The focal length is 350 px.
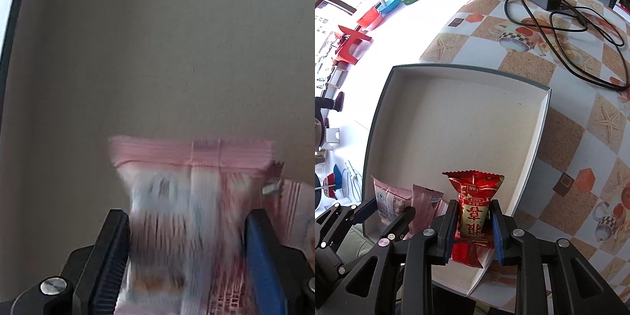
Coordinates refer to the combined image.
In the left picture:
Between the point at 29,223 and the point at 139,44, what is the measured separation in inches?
3.86

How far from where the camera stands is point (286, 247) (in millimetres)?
89

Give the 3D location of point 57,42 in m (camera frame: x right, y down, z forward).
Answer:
(-0.049, -0.054, 0.157)

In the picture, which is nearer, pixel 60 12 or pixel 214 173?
pixel 214 173

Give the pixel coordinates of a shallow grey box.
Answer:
(195,0)

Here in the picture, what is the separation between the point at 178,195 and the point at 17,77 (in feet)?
0.283

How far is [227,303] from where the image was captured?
10.5 centimetres

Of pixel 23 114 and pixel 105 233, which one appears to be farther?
pixel 23 114

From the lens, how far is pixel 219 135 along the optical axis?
15.4 centimetres

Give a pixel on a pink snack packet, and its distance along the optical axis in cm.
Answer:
(188, 216), 10.0 cm

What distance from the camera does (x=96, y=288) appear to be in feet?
0.258

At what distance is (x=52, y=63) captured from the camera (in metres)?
0.157

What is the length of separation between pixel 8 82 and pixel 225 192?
0.308 ft

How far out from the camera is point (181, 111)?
15.5cm

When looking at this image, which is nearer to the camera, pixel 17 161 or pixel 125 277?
pixel 125 277

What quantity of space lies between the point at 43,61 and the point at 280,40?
11.5 centimetres

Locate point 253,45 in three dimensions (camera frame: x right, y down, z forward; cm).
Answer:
(4.5, -5.3, 15.4)

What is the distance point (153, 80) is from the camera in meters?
0.156

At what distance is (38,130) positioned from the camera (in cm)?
15.6
